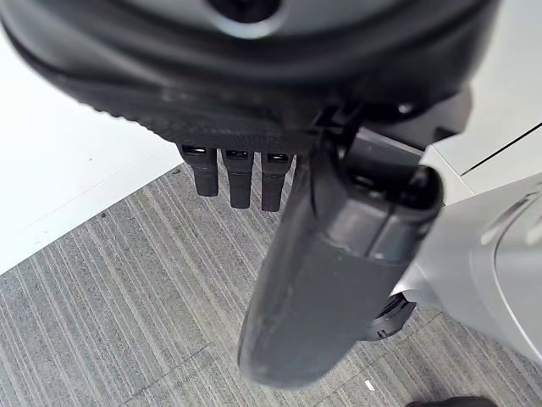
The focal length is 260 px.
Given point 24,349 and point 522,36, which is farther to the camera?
point 24,349

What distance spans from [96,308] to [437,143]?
978mm

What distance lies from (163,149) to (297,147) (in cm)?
66.9

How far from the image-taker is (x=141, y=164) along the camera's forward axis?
657 mm

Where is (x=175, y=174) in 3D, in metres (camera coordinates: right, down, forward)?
(-0.308, -0.114, 0.746)

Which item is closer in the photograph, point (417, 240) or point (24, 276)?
point (417, 240)

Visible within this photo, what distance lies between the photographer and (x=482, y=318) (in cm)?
14.3

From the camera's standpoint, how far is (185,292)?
67.8 cm

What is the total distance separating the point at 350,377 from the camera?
570 millimetres

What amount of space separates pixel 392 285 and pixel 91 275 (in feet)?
2.795

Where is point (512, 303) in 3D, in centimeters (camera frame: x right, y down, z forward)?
(10.7, 4.1, 11.8)

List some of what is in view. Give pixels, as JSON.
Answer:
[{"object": "grey striped floor", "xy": [111, 304]}]

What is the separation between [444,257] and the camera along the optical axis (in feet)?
0.568

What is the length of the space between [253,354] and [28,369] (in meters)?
0.932

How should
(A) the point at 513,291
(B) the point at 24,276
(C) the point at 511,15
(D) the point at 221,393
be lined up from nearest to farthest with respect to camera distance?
(A) the point at 513,291, (C) the point at 511,15, (D) the point at 221,393, (B) the point at 24,276

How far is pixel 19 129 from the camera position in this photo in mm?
411

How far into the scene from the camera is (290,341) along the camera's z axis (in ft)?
0.273

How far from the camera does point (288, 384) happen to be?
9.7 centimetres
